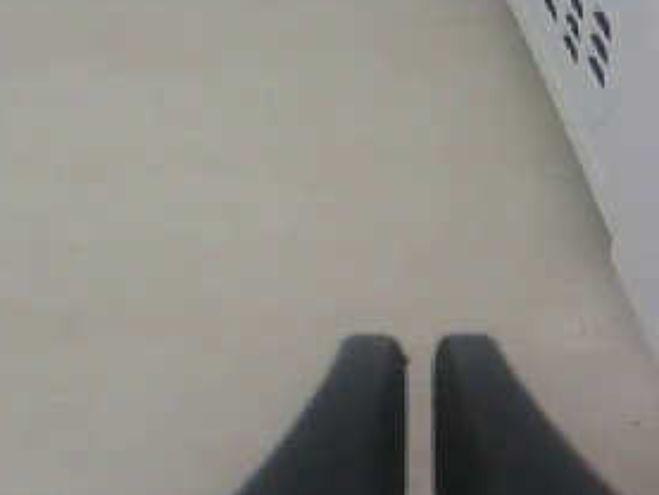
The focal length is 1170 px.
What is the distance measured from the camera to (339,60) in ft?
1.94

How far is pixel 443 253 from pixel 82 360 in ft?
0.46

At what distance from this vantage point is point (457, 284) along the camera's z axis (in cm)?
44.1

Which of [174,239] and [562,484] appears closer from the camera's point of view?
[562,484]

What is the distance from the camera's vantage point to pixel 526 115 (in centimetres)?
54.3

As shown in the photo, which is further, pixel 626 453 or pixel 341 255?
pixel 341 255

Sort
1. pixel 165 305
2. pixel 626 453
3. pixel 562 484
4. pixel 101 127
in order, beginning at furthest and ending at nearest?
pixel 101 127 > pixel 165 305 > pixel 626 453 > pixel 562 484

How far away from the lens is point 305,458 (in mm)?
89

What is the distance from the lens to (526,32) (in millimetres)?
562

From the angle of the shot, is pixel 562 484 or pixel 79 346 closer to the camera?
pixel 562 484

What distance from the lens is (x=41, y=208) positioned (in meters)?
0.49

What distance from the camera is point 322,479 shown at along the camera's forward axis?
0.09m

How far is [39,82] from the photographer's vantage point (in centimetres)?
57.7

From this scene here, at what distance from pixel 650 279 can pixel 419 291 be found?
0.282 feet

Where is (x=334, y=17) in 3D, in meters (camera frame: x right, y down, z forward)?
(0.002, -0.125, 0.634)

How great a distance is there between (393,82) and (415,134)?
53mm

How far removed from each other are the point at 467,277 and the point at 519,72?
6.84 inches

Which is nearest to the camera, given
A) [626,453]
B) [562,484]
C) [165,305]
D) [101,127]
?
[562,484]

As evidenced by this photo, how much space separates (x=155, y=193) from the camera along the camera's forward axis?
49.6cm

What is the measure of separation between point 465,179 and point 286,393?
0.15m

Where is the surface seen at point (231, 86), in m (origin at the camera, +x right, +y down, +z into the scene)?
(-0.047, -0.078, 0.571)

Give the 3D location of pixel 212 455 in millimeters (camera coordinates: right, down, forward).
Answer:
(-36, 64, 378)

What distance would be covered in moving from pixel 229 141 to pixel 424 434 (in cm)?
44.0
